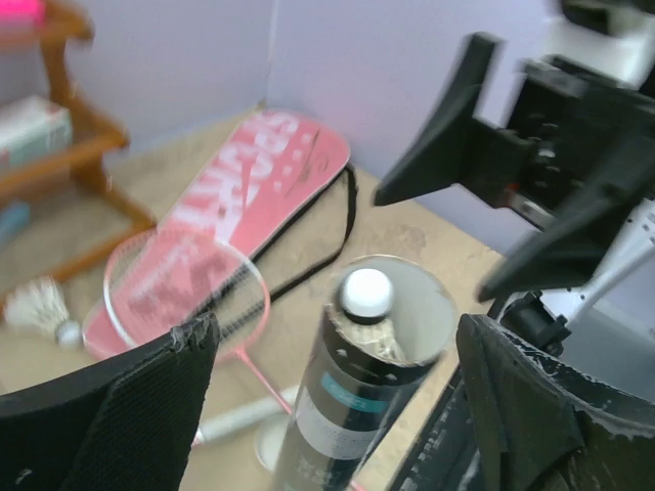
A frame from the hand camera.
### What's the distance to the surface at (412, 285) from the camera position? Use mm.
231 mm

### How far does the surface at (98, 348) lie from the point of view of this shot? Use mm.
560 mm

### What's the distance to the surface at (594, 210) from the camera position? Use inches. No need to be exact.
8 in

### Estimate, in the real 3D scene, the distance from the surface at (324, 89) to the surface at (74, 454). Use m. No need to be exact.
1.00 m

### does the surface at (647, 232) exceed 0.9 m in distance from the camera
No

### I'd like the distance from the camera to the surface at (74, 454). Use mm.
77 mm

